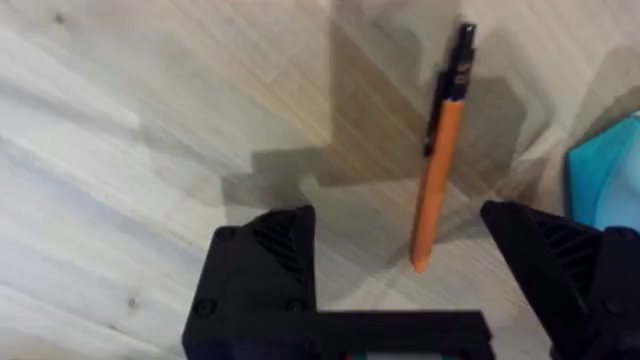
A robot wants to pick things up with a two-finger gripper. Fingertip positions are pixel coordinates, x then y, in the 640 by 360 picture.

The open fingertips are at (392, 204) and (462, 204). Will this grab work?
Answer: Yes

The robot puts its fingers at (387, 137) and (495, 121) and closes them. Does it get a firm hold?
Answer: Yes

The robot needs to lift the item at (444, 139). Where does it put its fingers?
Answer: [[405, 171], [462, 168]]

